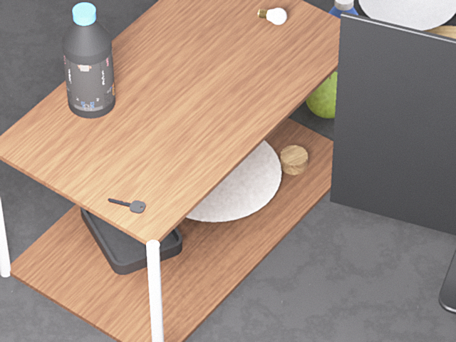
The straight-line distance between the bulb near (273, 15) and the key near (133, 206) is 0.41 metres.
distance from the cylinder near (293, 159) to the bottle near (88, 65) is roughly 0.47 metres
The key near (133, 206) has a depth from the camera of 2.31 metres.
